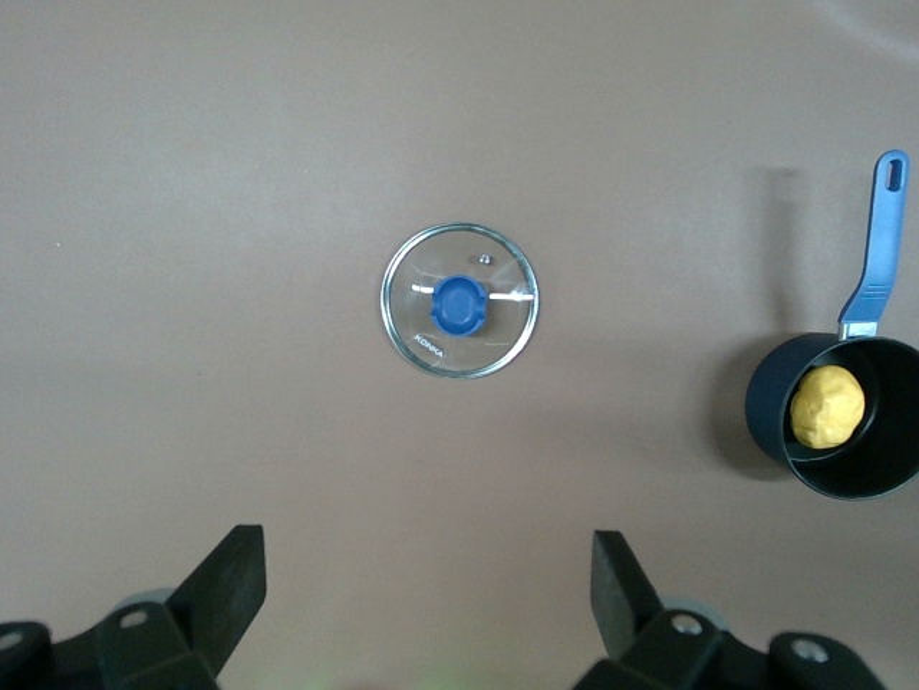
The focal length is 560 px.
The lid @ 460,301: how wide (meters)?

0.174 meters

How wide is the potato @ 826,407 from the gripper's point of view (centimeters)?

7.4 centimeters

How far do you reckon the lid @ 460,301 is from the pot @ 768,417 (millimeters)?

353 millimeters

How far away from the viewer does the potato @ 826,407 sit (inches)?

22.6 inches

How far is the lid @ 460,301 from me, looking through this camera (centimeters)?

56.7 centimeters

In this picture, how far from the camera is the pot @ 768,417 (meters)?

0.593 meters

